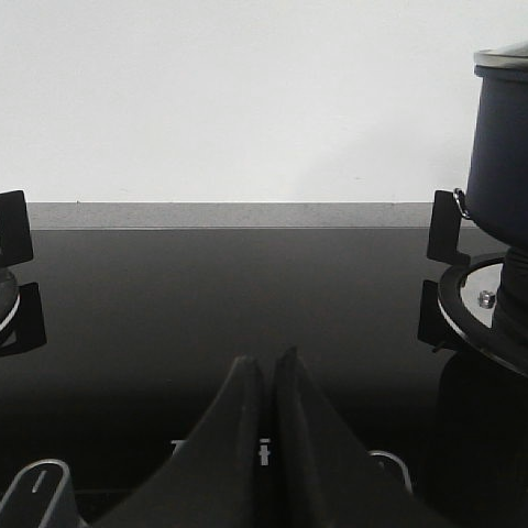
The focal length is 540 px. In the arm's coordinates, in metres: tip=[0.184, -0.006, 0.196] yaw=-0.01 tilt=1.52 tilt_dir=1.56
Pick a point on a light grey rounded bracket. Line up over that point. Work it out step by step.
Light grey rounded bracket: pixel (39, 488)
Where the gripper would land: below the picture
Offset right in the picture ~ -0.064 m
Offset up in the picture ~ 0.022 m
Picture right, in the arm's axes = (cos(yaw), sin(yaw)) = (cos(-0.01), sin(-0.01)) = (1.000, -0.010)
Picture up, in the arm's axes = (-sin(yaw), cos(yaw)) = (0.010, 1.000)
Move = offset right * picture right + offset up * picture up = -0.064 * (1.000, -0.010) + 0.022 * (0.010, 1.000) = (-0.064, 0.023) m
New position = tip + move = (0.184, -0.006) + (-0.064, 0.023) = (0.120, 0.017) m
Distance to move = sqrt((-0.064)**2 + 0.023**2) = 0.068 m
Lined up before moving (within 0.02 m)? 0.068 >= 0.02, so no
